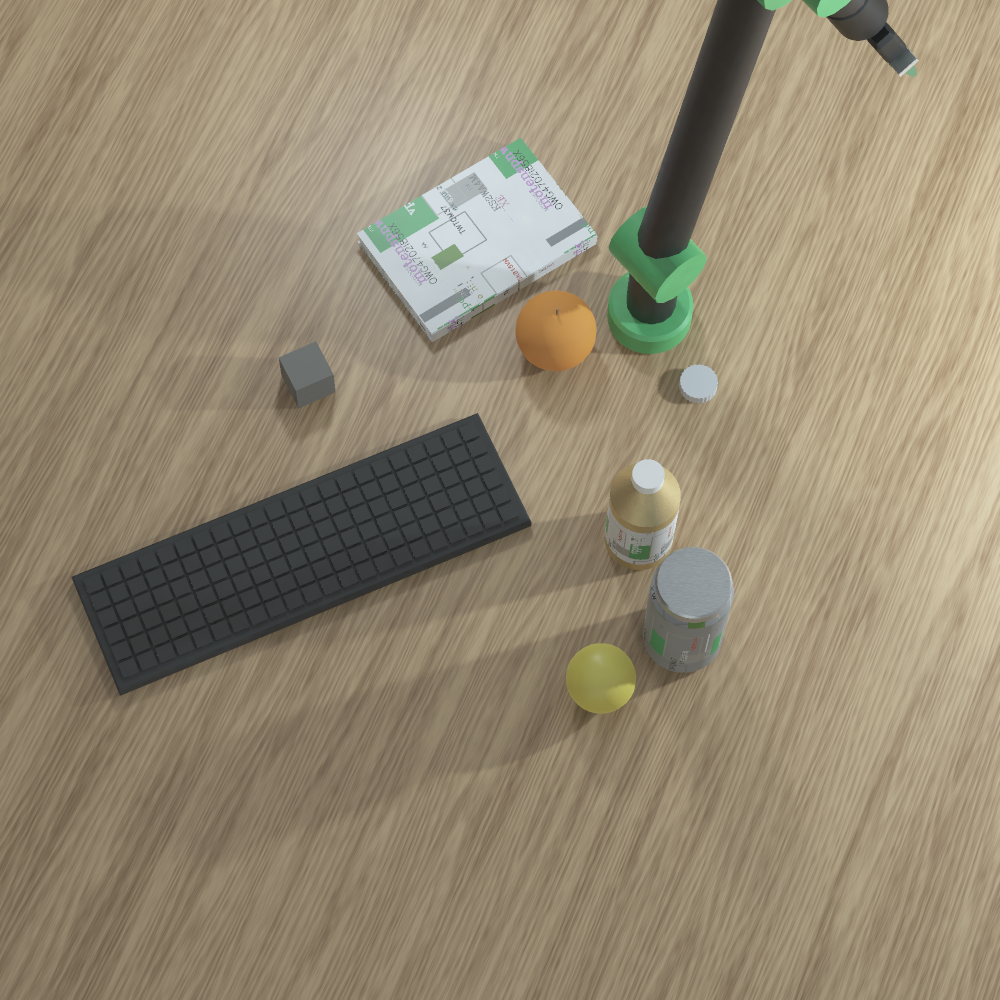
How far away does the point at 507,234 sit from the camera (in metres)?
2.621

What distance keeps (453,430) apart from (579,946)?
1.741 feet

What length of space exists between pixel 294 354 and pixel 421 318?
0.138 m

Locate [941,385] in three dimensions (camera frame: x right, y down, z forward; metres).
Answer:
(0.448, -0.116, 2.577)

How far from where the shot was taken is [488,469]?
99.14 inches

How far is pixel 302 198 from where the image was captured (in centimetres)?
265.7

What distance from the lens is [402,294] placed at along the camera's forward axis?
2.592 m

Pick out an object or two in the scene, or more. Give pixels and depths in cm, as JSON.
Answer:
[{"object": "book", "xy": [476, 239], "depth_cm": 261.8}, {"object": "keyboard", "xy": [299, 553], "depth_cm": 248.1}]

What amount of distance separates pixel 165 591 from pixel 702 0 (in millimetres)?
883

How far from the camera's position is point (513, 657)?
8.067 feet

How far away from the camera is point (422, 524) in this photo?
2.494m

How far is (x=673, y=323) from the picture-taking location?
2.563 m

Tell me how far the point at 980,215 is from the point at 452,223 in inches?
21.74

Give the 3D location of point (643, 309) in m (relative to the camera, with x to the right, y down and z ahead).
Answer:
(0.143, -0.190, 2.537)

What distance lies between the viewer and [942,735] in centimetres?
243.1

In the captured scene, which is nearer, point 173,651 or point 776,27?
point 173,651

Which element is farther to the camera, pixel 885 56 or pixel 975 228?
pixel 975 228

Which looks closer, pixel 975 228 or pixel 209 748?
pixel 209 748
